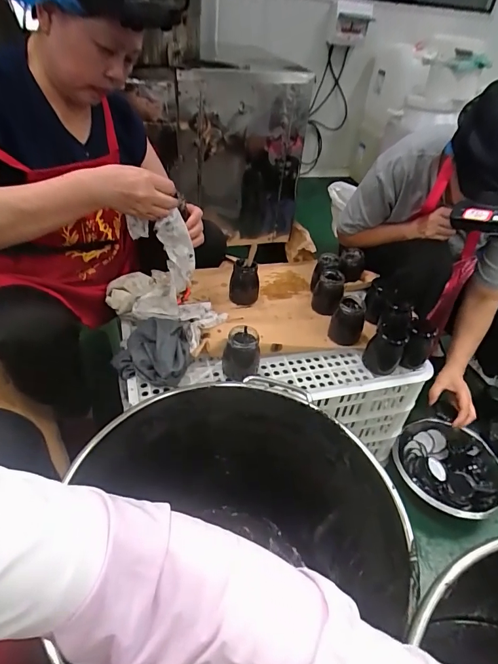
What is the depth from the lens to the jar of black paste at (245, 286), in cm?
91.3
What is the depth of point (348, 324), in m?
0.818
